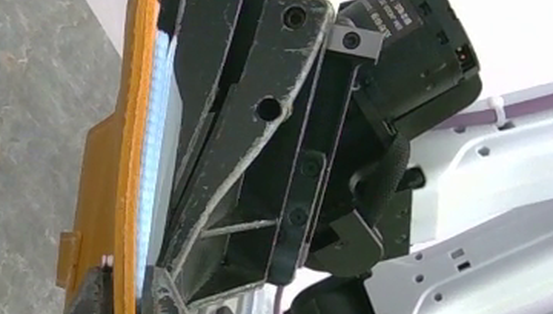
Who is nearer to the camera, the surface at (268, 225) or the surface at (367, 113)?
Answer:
Should be the surface at (268, 225).
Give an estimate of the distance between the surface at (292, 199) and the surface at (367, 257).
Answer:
That's roughly 13.4 cm.
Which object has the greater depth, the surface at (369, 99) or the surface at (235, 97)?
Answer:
The more distant is the surface at (369, 99).
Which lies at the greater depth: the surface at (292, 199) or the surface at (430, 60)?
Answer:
The surface at (430, 60) is further away.
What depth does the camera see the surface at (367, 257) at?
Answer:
36.4 cm, roughly.
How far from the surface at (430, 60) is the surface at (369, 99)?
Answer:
The distance is about 3.0 cm.
